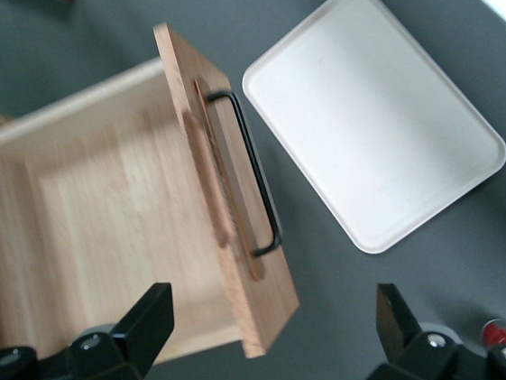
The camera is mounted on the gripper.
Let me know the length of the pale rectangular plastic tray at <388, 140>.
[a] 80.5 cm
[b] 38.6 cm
[b] 38.6 cm
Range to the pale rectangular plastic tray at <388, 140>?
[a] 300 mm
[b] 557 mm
[b] 557 mm
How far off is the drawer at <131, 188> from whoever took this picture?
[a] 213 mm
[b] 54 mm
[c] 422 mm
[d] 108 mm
[c] 422 mm
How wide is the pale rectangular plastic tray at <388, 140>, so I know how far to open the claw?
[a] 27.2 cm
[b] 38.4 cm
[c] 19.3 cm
[a] 27.2 cm
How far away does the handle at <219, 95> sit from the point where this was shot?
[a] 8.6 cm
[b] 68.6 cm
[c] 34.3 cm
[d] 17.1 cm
[c] 34.3 cm
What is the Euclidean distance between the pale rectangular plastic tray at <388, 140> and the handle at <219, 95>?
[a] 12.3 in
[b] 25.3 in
[a] 12.3 in
